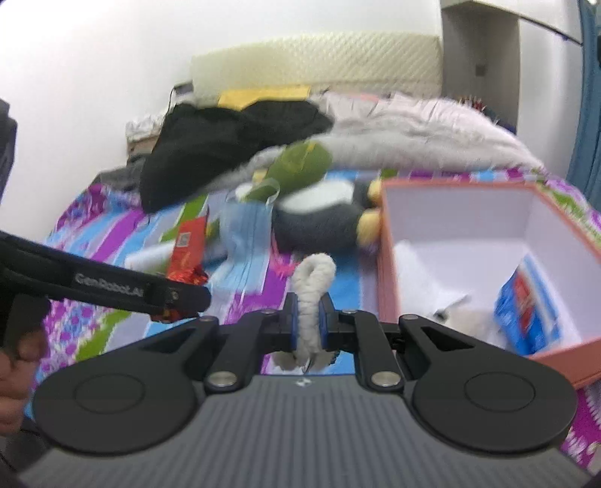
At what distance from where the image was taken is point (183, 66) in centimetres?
172.3

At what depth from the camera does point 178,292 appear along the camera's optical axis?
0.495 feet

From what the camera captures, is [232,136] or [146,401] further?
[232,136]

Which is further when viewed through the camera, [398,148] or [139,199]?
[139,199]

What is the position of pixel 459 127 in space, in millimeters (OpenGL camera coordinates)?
(596, 407, -908)

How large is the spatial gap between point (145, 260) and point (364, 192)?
404mm

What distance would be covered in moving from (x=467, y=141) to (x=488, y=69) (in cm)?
143.3

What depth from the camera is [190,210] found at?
0.64 meters

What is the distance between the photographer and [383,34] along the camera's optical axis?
4.921 feet

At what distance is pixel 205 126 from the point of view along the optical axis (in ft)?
2.25

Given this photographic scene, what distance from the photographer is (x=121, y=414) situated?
37mm

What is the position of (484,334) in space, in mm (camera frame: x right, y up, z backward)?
(210, -121, -263)

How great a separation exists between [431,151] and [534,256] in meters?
0.39

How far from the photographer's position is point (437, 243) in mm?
459

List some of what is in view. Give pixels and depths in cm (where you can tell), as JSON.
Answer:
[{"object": "blue packet", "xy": [523, 300], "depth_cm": 25.0}, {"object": "open pink box", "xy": [387, 263]}, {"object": "black garment", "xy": [225, 143], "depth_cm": 65.8}]

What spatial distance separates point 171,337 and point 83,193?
3.264ft

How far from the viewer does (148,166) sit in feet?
2.23

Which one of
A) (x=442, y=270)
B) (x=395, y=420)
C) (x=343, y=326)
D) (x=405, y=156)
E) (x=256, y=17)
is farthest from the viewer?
(x=256, y=17)
